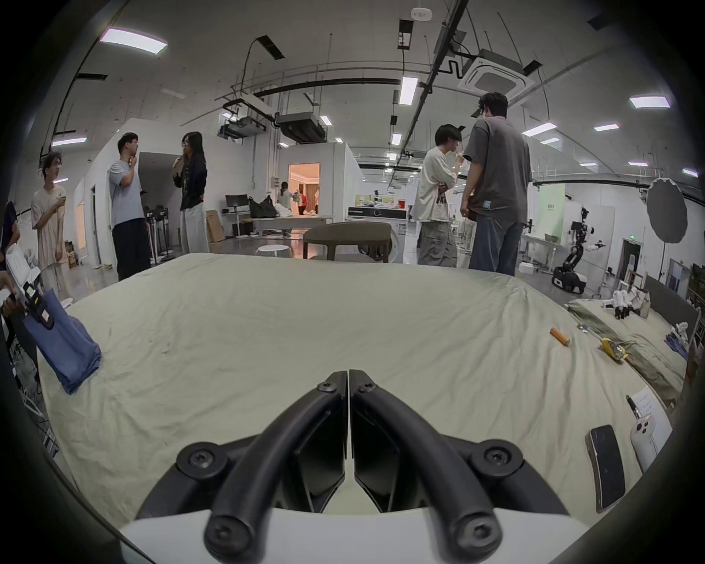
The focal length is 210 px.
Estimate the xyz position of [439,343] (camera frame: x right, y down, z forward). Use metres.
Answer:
(0.184, 0.130, 0.406)

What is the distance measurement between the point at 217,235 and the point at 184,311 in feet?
18.653

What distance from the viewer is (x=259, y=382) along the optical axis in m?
0.289

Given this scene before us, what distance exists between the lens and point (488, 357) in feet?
1.151

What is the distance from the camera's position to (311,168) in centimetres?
648.5

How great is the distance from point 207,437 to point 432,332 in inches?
18.34

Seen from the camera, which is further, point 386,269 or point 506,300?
point 386,269

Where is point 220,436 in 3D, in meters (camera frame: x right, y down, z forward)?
(-0.173, 0.201, 0.186)

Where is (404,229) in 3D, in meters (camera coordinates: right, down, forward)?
(0.519, -0.527, 1.987)

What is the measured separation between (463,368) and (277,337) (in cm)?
37.3

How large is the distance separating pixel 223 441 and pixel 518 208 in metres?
1.655

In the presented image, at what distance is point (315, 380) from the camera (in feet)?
1.016

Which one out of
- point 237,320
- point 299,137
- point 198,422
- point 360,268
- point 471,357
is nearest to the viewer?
point 198,422

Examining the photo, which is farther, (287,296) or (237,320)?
(287,296)

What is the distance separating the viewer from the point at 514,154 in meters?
0.940

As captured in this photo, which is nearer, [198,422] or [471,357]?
[198,422]

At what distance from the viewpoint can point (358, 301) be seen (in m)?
0.591

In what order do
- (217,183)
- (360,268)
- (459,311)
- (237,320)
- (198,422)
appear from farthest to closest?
(217,183) > (360,268) > (459,311) > (237,320) > (198,422)

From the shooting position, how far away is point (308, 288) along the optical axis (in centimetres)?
67.2

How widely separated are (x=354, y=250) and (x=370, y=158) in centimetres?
734.6

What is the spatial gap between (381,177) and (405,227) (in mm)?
6550

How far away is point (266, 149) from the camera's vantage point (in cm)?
551.1

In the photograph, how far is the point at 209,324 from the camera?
1.392 feet
